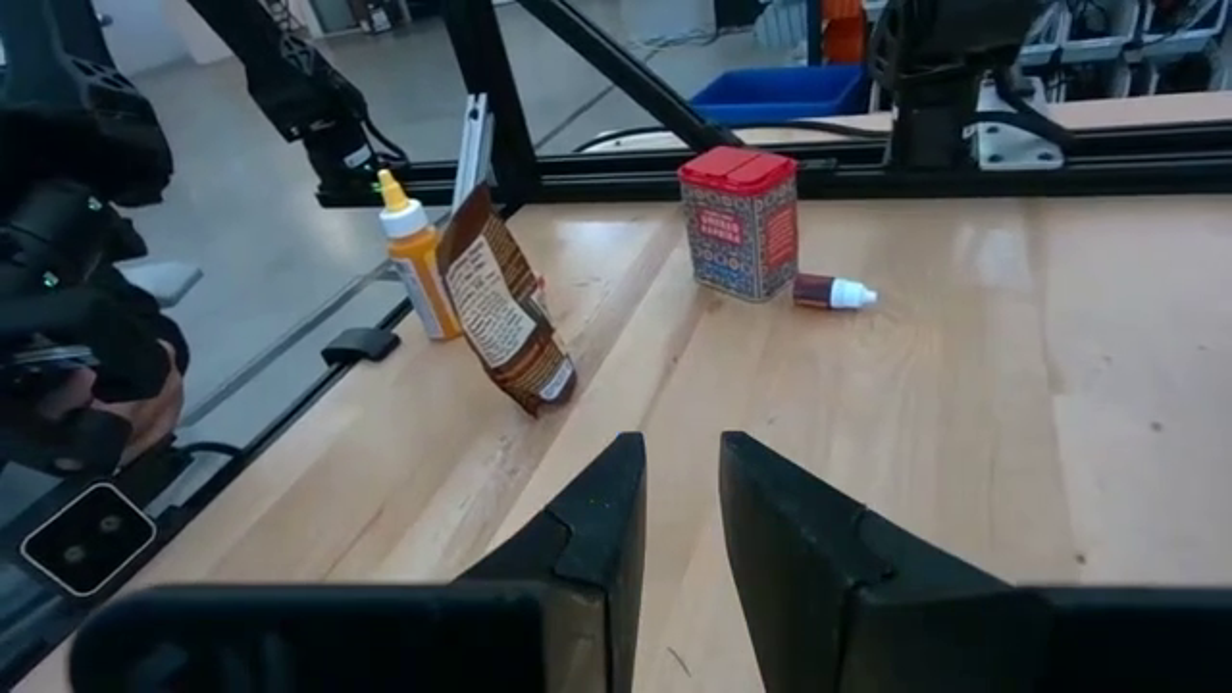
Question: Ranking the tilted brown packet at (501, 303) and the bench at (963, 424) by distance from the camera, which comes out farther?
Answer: The tilted brown packet.

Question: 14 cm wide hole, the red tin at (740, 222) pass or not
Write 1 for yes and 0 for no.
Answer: 1

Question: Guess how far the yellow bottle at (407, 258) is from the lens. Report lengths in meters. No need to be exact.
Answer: About 0.41 m.

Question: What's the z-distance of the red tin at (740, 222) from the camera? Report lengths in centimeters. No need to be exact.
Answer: About 38 cm.

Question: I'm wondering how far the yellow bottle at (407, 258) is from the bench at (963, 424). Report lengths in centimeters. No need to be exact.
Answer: About 33 cm.

